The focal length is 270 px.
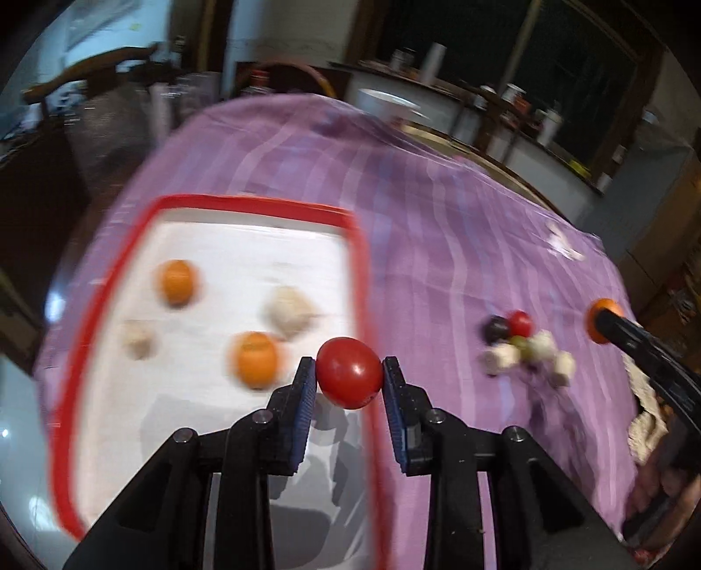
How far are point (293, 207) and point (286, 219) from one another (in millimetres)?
15

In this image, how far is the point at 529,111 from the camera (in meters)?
1.064

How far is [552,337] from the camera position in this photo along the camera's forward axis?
25.3 centimetres

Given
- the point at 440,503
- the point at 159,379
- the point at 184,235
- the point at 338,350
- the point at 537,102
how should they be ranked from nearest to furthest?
the point at 440,503 < the point at 338,350 < the point at 159,379 < the point at 184,235 < the point at 537,102

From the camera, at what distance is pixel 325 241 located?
0.833 feet

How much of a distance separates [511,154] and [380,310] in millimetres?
1623

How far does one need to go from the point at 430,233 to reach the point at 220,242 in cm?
22.8

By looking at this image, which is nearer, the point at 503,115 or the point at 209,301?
the point at 209,301

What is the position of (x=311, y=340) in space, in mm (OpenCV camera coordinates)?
(-27, 33, 190)

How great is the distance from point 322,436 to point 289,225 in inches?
7.50

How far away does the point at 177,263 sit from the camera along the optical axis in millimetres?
170

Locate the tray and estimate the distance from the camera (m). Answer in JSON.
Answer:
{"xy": [263, 206], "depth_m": 0.238}

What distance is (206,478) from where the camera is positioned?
0.062 m

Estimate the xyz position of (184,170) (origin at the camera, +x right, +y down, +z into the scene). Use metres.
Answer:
(-0.205, -0.154, 0.263)

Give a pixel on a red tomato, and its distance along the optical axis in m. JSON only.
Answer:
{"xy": [349, 373], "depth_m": 0.111}

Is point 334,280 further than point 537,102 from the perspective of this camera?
No

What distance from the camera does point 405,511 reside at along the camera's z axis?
0.128m

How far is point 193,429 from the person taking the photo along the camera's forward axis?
13.2cm

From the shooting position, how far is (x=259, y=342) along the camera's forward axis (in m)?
0.150
